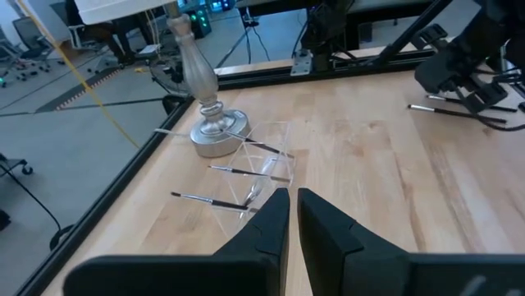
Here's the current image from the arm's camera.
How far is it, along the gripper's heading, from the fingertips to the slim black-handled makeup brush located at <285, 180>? 30.0 cm
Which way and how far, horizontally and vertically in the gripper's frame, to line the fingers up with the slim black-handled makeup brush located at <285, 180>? right 2.2 cm / down 14.1 cm
